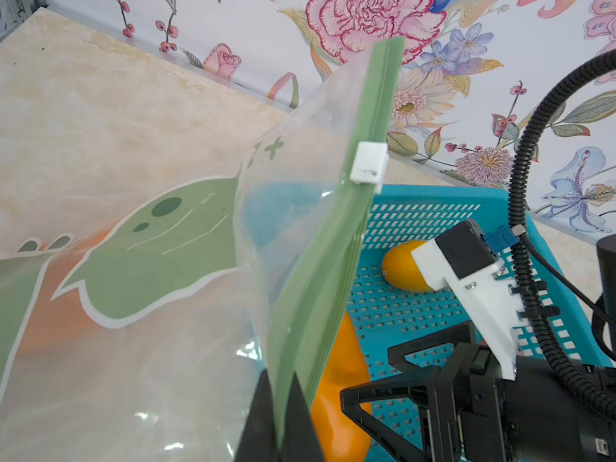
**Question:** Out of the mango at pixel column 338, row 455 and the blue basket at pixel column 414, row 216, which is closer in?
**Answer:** The mango

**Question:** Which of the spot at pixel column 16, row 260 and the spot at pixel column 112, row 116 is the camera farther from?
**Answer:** The spot at pixel column 112, row 116

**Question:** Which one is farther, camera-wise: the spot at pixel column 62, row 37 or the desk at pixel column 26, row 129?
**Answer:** The spot at pixel column 62, row 37

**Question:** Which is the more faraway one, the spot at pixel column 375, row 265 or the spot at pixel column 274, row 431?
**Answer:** The spot at pixel column 375, row 265

